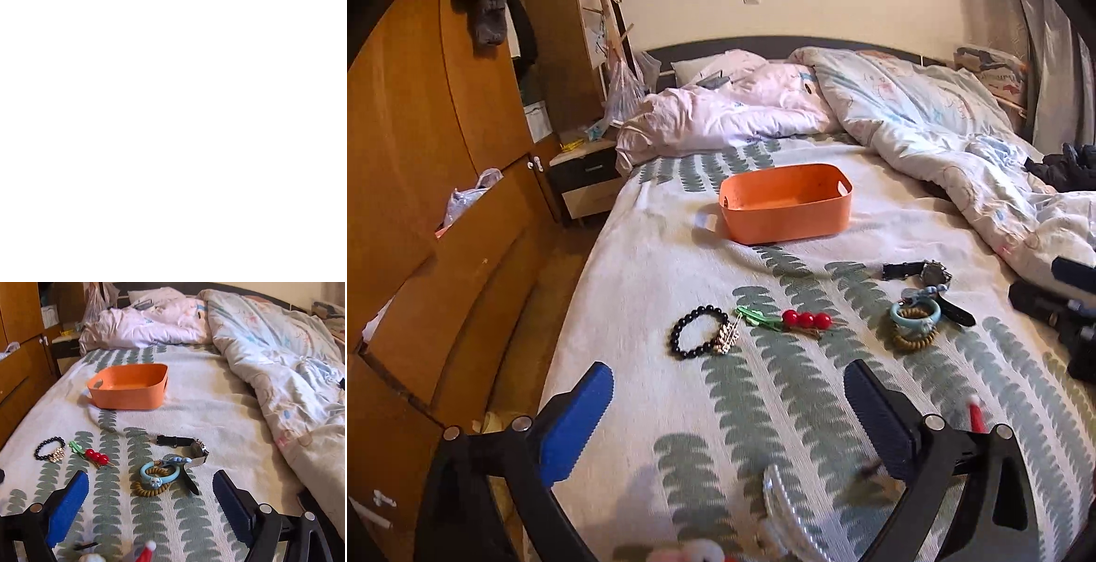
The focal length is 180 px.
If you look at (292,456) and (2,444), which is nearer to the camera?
(292,456)

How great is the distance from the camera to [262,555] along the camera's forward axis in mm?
46

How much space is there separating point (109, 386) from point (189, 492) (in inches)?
15.68

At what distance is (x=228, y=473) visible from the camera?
0.940 feet

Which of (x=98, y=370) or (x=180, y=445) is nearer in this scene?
(x=180, y=445)

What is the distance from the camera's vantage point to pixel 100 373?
464 mm

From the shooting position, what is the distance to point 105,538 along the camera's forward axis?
0.641 feet

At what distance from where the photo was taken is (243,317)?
841 mm

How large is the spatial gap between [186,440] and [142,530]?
180 mm

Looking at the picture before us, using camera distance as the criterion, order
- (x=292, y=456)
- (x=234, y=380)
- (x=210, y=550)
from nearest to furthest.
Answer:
(x=210, y=550) → (x=292, y=456) → (x=234, y=380)

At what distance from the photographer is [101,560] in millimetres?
156

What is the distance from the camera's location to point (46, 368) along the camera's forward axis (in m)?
1.263

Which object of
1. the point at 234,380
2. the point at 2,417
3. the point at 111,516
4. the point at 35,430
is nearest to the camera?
the point at 111,516

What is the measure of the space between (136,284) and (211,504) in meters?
1.650

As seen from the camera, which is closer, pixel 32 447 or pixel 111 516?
pixel 111 516

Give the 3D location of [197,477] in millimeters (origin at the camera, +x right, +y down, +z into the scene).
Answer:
(41, 90, 275)

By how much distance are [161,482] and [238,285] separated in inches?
68.78

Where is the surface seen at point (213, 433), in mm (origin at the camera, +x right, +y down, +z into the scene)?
(86, 23, 359)

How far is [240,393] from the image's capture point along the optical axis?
1.630 feet

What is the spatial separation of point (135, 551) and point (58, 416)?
0.376 meters

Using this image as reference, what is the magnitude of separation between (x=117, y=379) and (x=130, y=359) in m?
0.208

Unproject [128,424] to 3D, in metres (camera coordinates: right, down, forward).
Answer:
(-0.096, 0.004, 0.376)

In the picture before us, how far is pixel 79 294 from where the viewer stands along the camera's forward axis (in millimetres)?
1145
